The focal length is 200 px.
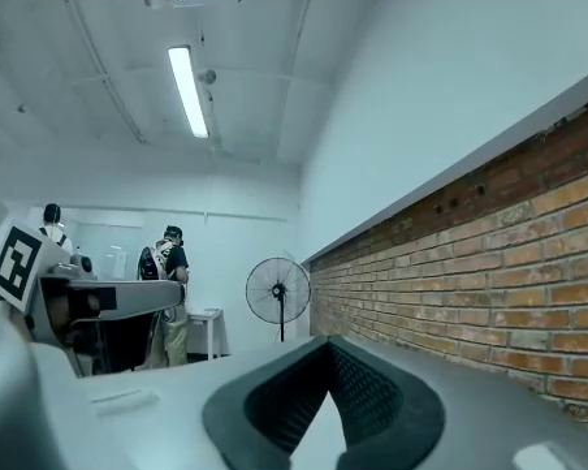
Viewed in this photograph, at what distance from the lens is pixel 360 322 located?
4.247 ft

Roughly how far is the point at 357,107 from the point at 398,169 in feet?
2.597

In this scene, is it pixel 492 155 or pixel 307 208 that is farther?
pixel 307 208

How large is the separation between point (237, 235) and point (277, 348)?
321.6 centimetres

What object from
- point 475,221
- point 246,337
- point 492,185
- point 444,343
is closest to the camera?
point 492,185

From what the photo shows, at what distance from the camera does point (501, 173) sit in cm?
40.5

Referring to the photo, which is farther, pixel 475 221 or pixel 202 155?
pixel 202 155

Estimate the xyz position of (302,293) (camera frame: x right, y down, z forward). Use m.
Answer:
(0.101, 0.780, 2.571)

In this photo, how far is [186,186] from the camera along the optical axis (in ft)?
10.532

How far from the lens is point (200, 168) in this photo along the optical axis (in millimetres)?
3331

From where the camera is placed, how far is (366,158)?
1.087 metres

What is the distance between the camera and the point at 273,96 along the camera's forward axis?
7.635 ft

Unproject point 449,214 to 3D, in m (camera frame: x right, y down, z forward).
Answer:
(0.606, -0.084, 0.627)

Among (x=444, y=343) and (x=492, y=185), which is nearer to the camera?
(x=492, y=185)

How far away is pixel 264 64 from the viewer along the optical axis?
1.846 metres

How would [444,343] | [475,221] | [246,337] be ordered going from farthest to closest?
[246,337] > [444,343] > [475,221]

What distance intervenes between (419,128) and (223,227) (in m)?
3.038

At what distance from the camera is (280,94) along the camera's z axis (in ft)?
7.472

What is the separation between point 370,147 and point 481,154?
0.705 meters

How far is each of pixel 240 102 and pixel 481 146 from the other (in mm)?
2895

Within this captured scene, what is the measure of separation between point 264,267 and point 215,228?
117.7 centimetres

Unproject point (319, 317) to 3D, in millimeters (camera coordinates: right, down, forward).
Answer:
(301, 1040, 2372)

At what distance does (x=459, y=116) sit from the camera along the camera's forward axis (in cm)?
43.7
